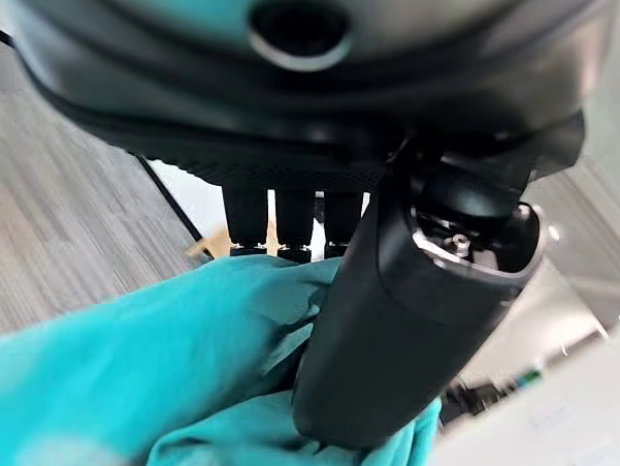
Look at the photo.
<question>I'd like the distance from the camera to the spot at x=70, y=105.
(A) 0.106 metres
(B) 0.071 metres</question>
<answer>(B)</answer>
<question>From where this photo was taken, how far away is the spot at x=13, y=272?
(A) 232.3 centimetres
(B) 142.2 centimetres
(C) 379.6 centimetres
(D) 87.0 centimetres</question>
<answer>(D)</answer>
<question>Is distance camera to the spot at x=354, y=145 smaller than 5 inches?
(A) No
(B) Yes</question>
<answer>(B)</answer>
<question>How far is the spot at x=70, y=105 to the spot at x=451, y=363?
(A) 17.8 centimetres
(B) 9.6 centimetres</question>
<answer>(B)</answer>
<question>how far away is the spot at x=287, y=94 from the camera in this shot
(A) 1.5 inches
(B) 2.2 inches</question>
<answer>(B)</answer>
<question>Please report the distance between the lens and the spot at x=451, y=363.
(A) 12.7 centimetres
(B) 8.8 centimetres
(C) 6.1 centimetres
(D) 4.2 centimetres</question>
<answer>(C)</answer>
